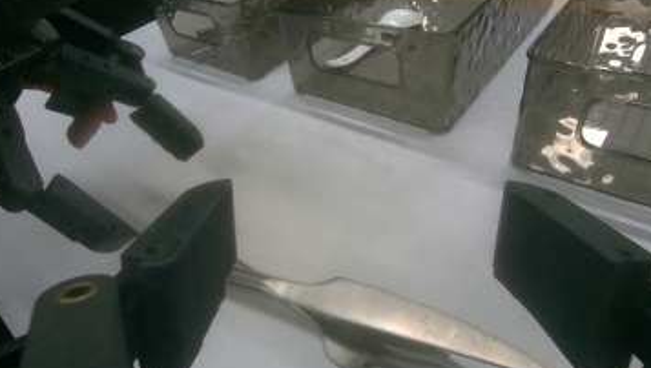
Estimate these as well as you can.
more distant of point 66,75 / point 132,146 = point 132,146
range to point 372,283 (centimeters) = 21.1
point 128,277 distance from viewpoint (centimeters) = 6.8
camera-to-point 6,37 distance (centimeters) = 17.1
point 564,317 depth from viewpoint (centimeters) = 8.2
